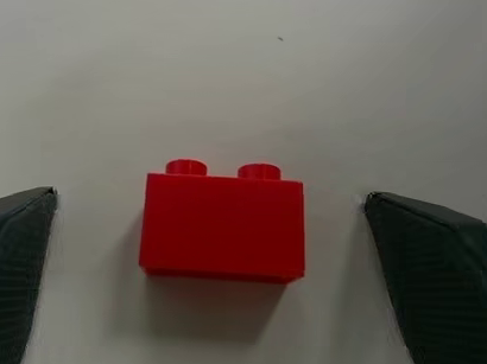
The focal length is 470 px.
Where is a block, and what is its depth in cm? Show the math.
Location: (225, 227)
Endpoints: (142, 216), (305, 226)
Span in pixels = sqrt((305 - 142)**2 + (226 - 216)**2) = 163 px
Actual span ~ 2.9 cm
Distance = focal length * actual span / span in pixels = 470 * 2.9 / 163 = 8.4 cm
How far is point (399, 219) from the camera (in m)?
0.086
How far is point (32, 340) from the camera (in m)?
0.095
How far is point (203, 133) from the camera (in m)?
0.110
